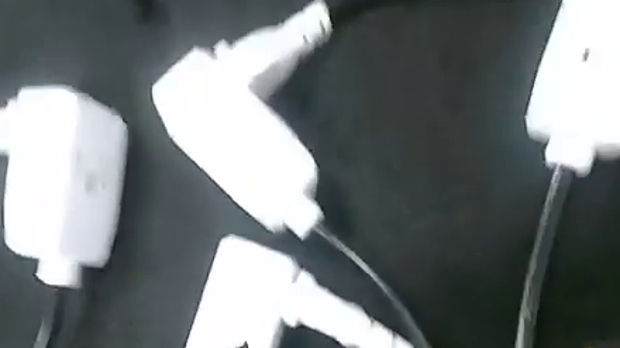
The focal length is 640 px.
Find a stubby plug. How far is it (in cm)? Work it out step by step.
Location: (59, 182)
Edges: (3, 210), (127, 145)
Size in the image = sqrt((127 - 3)**2 + (210 - 145)**2) = 140 px
Real size ~ 4.2 cm
Distance from the camera = focal length * real size / size in the image = 640 * 4.2 / 140 = 19.2 cm
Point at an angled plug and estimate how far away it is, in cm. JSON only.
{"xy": [237, 140], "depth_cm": 17.6}
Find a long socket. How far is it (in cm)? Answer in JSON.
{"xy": [615, 41], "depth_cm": 16.2}
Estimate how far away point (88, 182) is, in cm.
19.2
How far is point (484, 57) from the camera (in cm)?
19.0
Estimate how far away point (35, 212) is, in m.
0.19
